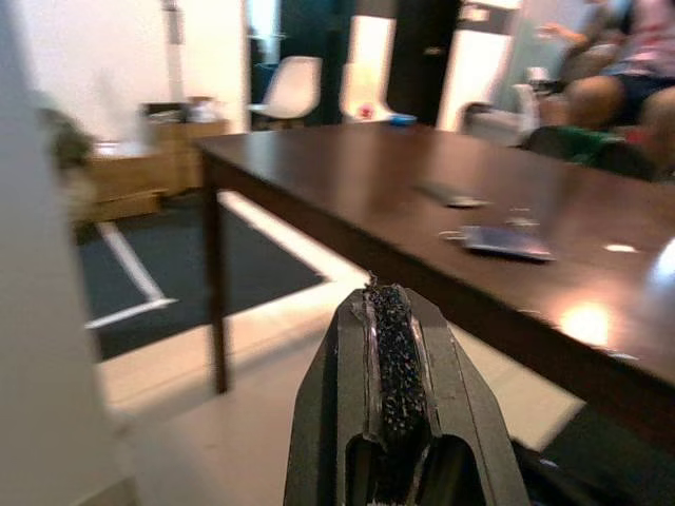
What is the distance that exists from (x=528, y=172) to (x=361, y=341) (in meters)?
0.840

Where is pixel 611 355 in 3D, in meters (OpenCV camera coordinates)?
(0.216, 0.085, 0.336)

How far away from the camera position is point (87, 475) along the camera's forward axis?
0.810 metres

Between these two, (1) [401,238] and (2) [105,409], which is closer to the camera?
(1) [401,238]

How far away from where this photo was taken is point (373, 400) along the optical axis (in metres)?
0.069

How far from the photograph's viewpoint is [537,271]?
433 millimetres

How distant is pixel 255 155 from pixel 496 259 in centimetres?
51.4

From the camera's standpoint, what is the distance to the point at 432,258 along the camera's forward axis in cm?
45.4

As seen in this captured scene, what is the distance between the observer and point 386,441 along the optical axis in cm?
6.6

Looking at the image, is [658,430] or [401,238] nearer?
[658,430]

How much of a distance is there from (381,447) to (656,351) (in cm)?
36.7

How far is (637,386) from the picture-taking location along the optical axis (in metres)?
0.330

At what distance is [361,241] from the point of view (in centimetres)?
53.1

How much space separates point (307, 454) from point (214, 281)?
37.59 inches

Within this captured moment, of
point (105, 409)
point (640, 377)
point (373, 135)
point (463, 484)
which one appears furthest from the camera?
point (373, 135)

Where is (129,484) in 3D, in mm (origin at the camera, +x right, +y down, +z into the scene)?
(-426, 484, 873)

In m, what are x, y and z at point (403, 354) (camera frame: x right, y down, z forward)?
(0.012, 0.019, 0.078)

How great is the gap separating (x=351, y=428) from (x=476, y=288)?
14.75 inches

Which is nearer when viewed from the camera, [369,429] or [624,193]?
[369,429]

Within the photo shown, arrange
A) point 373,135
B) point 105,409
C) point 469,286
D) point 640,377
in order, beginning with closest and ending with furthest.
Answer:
point 640,377
point 469,286
point 105,409
point 373,135

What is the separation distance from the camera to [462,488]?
2.55 inches

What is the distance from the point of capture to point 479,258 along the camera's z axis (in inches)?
17.83

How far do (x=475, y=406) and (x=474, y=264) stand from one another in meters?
0.394
